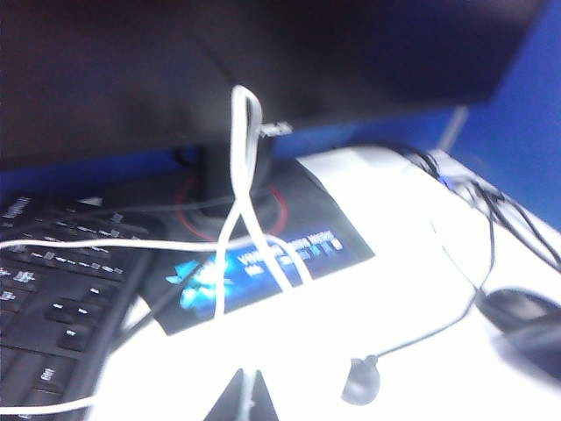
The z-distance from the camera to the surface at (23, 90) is 229 mm.
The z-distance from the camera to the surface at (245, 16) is 264 mm.
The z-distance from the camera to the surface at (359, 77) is 354 mm.
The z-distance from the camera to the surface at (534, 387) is 349 mm.
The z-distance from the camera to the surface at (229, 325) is 346 mm.
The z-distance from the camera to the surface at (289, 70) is 311 mm.
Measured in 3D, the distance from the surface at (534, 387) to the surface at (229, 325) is 273 mm.
